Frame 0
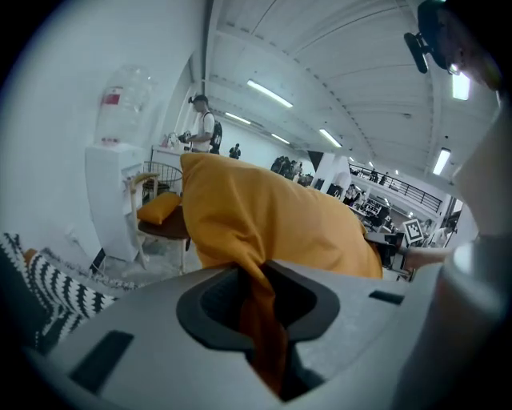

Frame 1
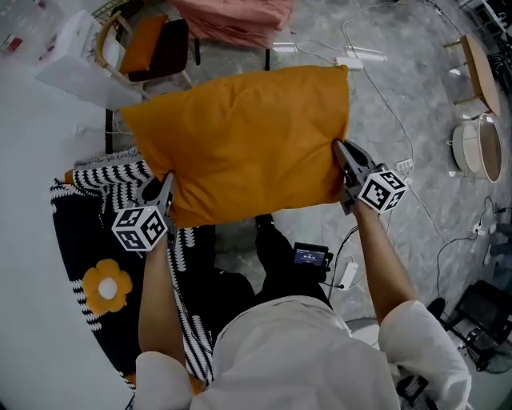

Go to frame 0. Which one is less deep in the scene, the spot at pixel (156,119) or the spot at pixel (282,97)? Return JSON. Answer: {"value": "spot at pixel (156,119)"}
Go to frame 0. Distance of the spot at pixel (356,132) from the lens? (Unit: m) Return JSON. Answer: {"value_m": 2.46}
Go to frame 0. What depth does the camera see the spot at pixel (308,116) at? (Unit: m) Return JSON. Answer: {"value_m": 3.20}
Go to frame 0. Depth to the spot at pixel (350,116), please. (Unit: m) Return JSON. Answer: {"value_m": 2.11}
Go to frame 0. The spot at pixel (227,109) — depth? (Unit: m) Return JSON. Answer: {"value_m": 4.15}
